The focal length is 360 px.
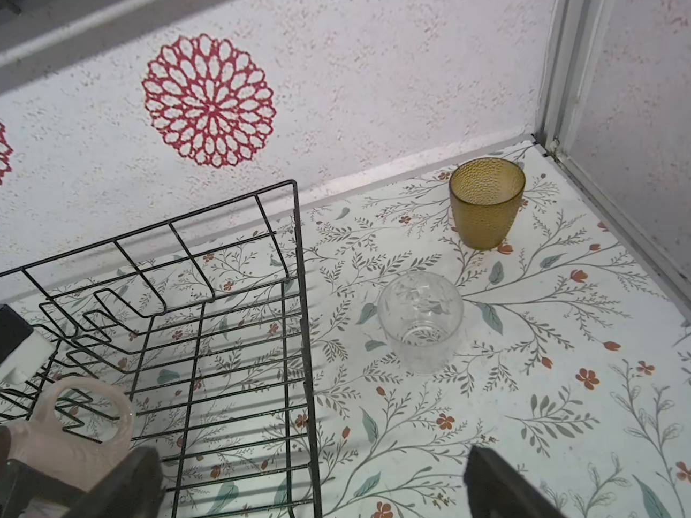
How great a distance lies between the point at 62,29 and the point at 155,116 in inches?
4.87

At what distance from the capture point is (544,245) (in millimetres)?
425

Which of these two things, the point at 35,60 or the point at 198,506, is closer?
the point at 198,506

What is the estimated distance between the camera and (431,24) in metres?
0.454

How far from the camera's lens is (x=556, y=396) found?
330 mm

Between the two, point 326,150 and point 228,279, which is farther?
point 326,150

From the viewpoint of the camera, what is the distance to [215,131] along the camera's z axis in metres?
0.497

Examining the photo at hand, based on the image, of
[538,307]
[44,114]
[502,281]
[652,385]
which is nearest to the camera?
[652,385]

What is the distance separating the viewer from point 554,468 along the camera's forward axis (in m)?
0.298

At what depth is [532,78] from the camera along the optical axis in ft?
1.730

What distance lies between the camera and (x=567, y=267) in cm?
40.3

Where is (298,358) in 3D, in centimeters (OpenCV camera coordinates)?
(-5.6, 10.6, 40.4)

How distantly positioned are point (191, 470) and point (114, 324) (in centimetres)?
25.5

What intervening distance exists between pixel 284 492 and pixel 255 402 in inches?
3.54

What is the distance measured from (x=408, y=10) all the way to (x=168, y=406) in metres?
0.522

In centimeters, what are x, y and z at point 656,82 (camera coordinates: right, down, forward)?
(31.9, -17.1, 40.3)

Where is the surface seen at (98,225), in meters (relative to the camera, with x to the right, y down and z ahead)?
(-0.412, -0.052, 0.560)

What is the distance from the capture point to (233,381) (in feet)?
1.318

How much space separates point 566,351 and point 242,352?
1.106 ft

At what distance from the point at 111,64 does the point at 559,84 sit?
1.887 ft

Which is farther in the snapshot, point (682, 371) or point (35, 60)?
point (35, 60)

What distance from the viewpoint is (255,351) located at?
1.376ft

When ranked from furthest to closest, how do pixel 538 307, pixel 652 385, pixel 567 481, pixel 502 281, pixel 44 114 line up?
pixel 44 114 > pixel 502 281 > pixel 538 307 > pixel 652 385 > pixel 567 481
